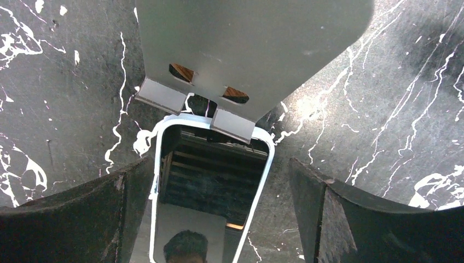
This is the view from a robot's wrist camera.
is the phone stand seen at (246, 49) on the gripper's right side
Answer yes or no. Yes.
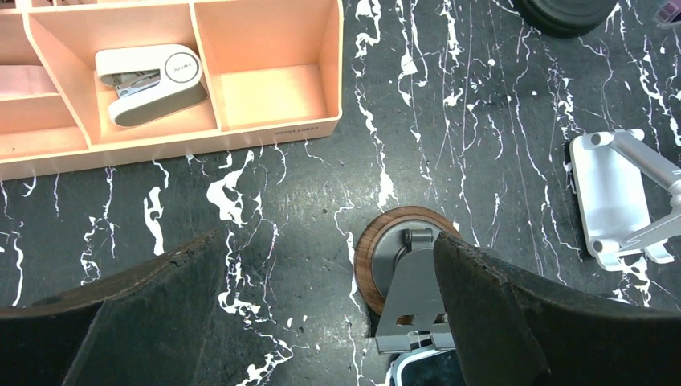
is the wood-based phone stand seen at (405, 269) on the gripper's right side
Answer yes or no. Yes.
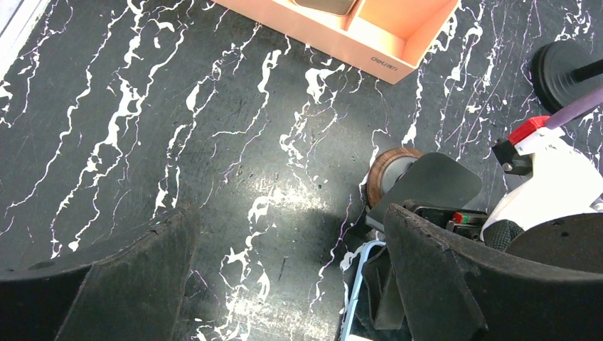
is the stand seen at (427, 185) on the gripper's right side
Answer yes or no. Yes.
